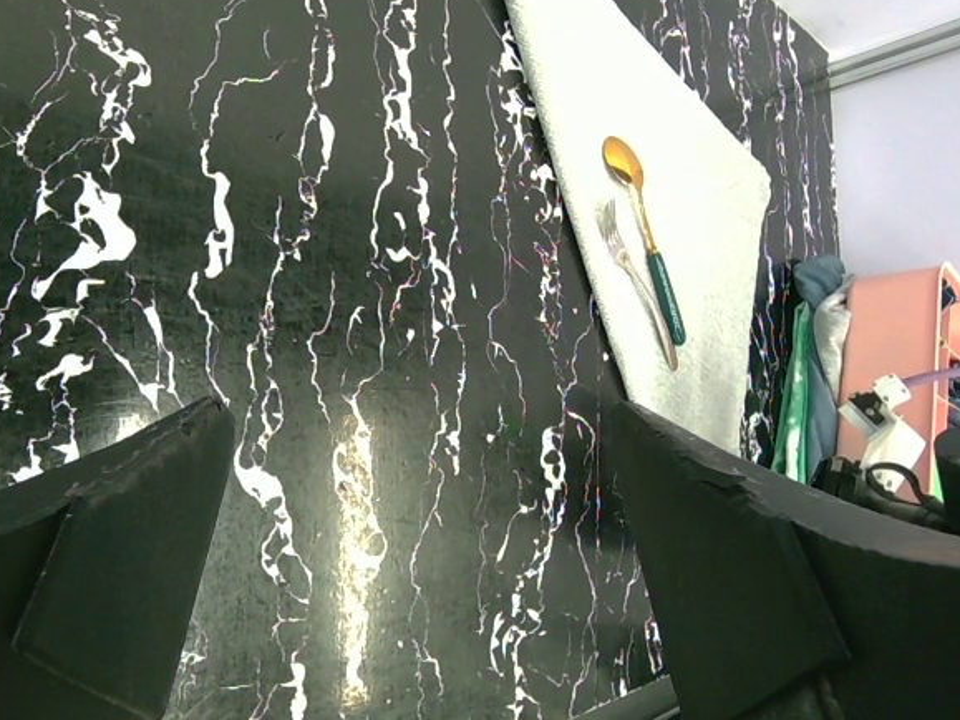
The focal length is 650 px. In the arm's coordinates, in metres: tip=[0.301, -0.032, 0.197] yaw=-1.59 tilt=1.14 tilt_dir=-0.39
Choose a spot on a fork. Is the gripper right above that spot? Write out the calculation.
Fork: pixel (609, 229)
Where the gripper would land: (170, 412)
Gap right in the picture ≈ 0.325 m
Gap up in the picture ≈ 0.150 m
Picture right, in the arm's axes = (cos(yaw), sin(yaw)) = (cos(-1.59), sin(-1.59)) = (-0.019, -1.000)
Picture up, in the arm's axes = (-sin(yaw), cos(yaw)) = (1.000, -0.019)
Move = gap right * picture right + gap up * picture up = 0.325 * (-0.019, -1.000) + 0.150 * (1.000, -0.019) = (0.144, -0.328) m
Goal = tip + move = (0.301, -0.032) + (0.144, -0.328) = (0.445, -0.360) m
Distance to move = sqrt(0.144^2 + (-0.328)^2) = 0.358 m
Lined up (within 0.02 m)? 0.358 >= 0.02, so no
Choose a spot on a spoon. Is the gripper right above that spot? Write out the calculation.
Spoon: pixel (620, 160)
Where the gripper would land: (170, 412)
Gap right in the picture ≈ 0.337 m
Gap up in the picture ≈ 0.210 m
Picture right, in the arm's axes = (cos(yaw), sin(yaw)) = (cos(-1.59), sin(-1.59)) = (-0.019, -1.000)
Picture up, in the arm's axes = (-sin(yaw), cos(yaw)) = (1.000, -0.019)
Move = gap right * picture right + gap up * picture up = 0.337 * (-0.019, -1.000) + 0.210 * (1.000, -0.019) = (0.204, -0.341) m
Goal = tip + move = (0.301, -0.032) + (0.204, -0.341) = (0.505, -0.373) m
Distance to move = sqrt(0.204^2 + (-0.341)^2) = 0.397 m
Lined up (within 0.02 m)? 0.397 >= 0.02, so no
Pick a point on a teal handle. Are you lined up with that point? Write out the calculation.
Teal handle: pixel (665, 292)
Where the gripper would land: (170, 412)
Gap right in the picture ≈ 0.394 m
Gap up in the picture ≈ 0.108 m
Picture right, in the arm's axes = (cos(yaw), sin(yaw)) = (cos(-1.59), sin(-1.59)) = (-0.019, -1.000)
Picture up, in the arm's axes = (-sin(yaw), cos(yaw)) = (1.000, -0.019)
Move = gap right * picture right + gap up * picture up = 0.394 * (-0.019, -1.000) + 0.108 * (1.000, -0.019) = (0.101, -0.396) m
Goal = tip + move = (0.301, -0.032) + (0.101, -0.396) = (0.402, -0.428) m
Distance to move = sqrt(0.101^2 + (-0.396)^2) = 0.409 m
Lined up (within 0.02 m)? 0.409 >= 0.02, so no
